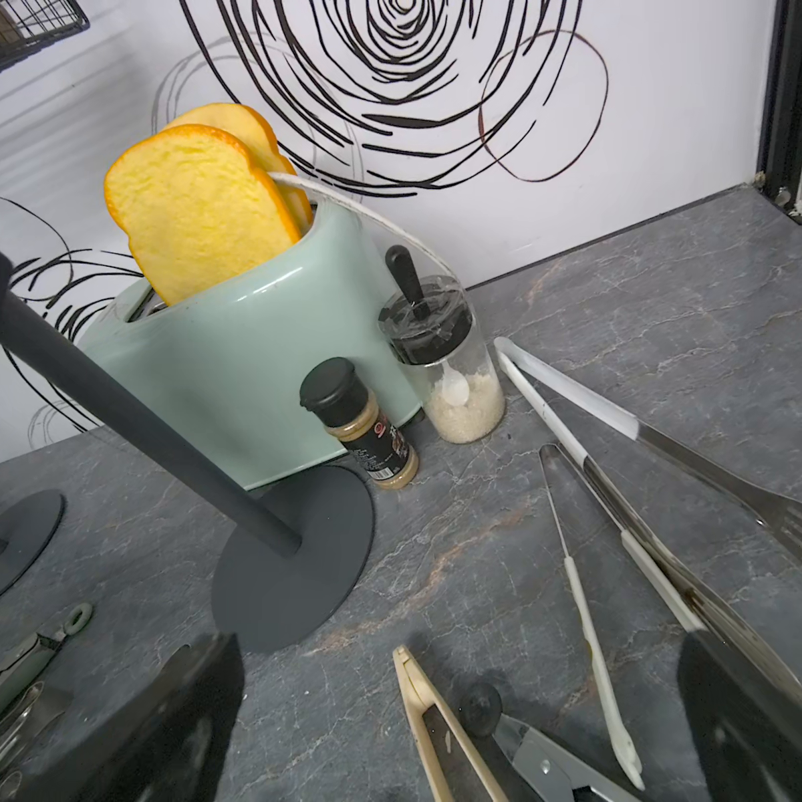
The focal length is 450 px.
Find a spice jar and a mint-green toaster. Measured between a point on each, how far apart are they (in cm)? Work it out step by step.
Spice jar: at (335, 393), depth ≈ 28.3 cm
Mint-green toaster: at (215, 357), depth ≈ 30.2 cm
Difference in the image plane ≈ 8.9 cm
Depth difference = 30.2 - 28.3 = 1.9 cm
Distance = √(difference in the image plane² + depth difference²) = √(8.9² + 1.9²) = 9.1 cm
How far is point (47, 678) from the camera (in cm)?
35.9
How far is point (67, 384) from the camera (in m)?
0.214
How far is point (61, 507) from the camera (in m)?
0.502
